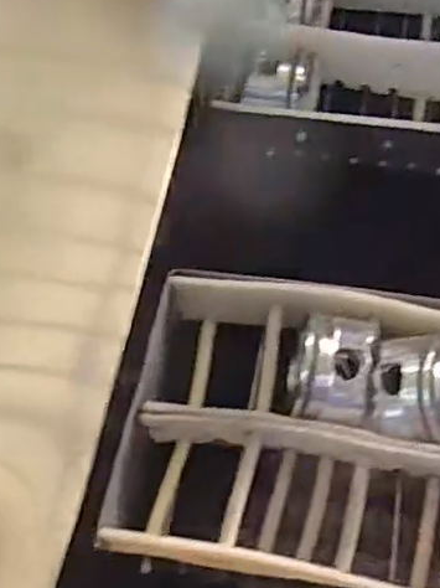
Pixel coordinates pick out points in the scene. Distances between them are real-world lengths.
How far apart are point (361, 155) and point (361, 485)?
327 mm

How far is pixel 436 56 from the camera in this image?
2.308 feet

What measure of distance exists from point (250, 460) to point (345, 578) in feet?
0.346

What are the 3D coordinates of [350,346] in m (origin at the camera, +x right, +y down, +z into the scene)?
(0.096, 0.039, 0.528)

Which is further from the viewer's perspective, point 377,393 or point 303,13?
point 303,13

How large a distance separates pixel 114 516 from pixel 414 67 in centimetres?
51.0

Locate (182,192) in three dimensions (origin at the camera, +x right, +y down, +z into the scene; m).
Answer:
(-0.035, -0.098, 0.698)

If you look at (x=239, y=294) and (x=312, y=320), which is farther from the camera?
(x=239, y=294)

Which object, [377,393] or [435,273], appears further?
[435,273]

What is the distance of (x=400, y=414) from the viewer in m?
0.514

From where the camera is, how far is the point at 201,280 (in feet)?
1.951

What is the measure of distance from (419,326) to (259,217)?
209 mm

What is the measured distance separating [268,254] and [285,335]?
0.153m

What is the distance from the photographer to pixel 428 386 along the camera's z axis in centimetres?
50.5

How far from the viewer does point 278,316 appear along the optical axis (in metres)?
0.590

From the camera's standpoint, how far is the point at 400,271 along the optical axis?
721 mm

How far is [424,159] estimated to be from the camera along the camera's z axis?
2.259 ft

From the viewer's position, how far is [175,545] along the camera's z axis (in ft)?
1.691

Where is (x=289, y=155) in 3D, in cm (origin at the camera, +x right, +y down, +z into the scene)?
(6.8, -13.4, 69.2)

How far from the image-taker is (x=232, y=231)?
0.715 meters

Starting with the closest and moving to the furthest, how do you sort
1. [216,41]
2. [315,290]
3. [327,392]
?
[327,392] → [315,290] → [216,41]

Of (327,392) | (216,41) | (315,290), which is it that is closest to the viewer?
(327,392)

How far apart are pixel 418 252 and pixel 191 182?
23.9 cm
